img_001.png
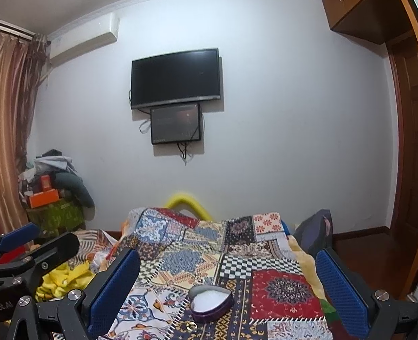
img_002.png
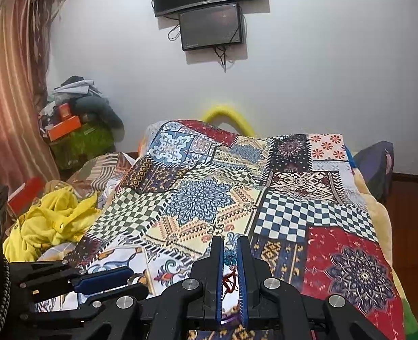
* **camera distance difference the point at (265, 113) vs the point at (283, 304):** 4.3 ft
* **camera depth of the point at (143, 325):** 0.2 ft
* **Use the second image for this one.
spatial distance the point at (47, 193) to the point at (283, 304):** 4.0 ft
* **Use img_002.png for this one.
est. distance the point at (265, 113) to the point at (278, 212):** 3.8 ft
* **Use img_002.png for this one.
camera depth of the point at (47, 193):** 2.9 ft
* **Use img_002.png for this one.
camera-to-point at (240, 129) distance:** 4.7 ft
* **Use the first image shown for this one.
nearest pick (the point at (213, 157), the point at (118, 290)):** the point at (118, 290)
